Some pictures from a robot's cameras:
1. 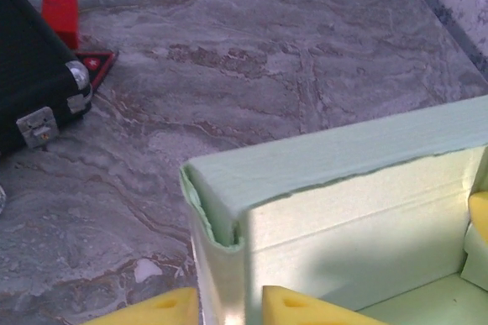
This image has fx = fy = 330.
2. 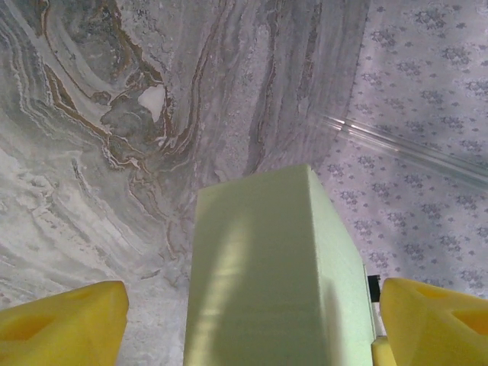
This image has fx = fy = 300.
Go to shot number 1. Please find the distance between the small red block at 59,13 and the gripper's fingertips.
33 centimeters
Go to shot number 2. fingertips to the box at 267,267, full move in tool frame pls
Right 0 centimeters / up 2 centimeters / back 1 centimeter
